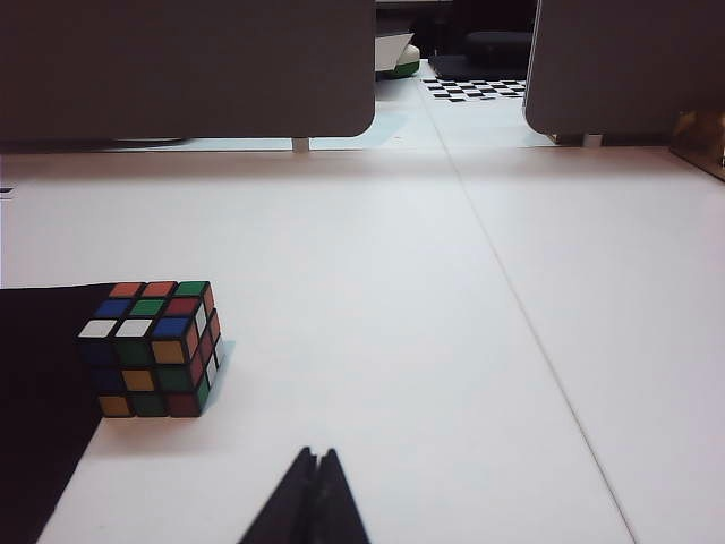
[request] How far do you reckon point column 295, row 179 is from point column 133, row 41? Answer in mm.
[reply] 252 mm
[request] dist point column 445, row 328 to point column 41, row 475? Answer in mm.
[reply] 253 mm
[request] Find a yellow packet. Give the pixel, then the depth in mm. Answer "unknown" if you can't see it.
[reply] unknown
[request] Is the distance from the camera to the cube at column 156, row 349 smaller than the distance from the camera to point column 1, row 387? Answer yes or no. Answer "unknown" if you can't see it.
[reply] yes
